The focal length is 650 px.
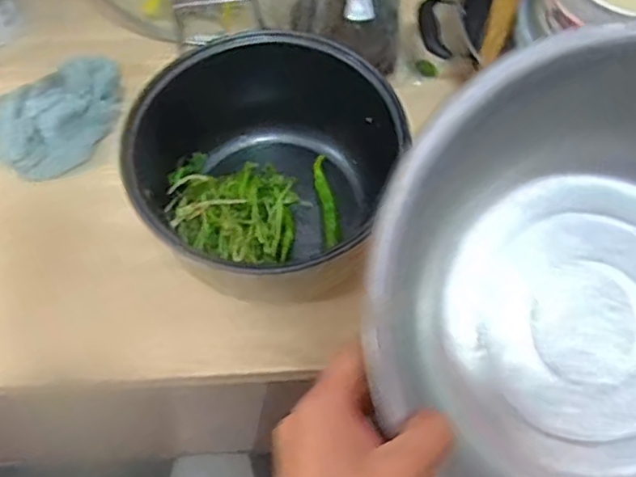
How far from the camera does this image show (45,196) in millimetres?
650

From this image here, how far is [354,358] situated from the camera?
0.29 m

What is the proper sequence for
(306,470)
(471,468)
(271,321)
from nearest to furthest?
(306,470), (471,468), (271,321)

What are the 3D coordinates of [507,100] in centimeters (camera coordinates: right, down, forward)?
(9.7, -7.1, 33.0)

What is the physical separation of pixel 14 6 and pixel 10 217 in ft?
0.78

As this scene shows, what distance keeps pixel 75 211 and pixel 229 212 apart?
0.17m

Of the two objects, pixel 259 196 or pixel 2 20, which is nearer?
pixel 259 196

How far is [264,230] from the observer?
0.57 meters

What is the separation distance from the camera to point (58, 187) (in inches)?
25.60

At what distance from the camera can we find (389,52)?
0.67 metres

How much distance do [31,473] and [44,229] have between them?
2.334 ft

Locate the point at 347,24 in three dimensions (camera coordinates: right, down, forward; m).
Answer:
(0.029, -0.211, 0.637)

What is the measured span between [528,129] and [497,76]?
0.06 m

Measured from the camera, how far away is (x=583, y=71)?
337 mm

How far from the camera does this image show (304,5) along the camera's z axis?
62.8 cm

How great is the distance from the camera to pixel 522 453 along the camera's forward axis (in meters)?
0.38

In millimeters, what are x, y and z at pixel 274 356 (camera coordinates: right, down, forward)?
(-38, 103, 563)

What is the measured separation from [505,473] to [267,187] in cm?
33.4

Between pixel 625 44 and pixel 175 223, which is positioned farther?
pixel 175 223

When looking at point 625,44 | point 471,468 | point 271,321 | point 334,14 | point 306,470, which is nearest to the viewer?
point 306,470

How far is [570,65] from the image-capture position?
33.2 centimetres

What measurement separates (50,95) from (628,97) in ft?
1.71

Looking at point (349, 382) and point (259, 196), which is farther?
point (259, 196)
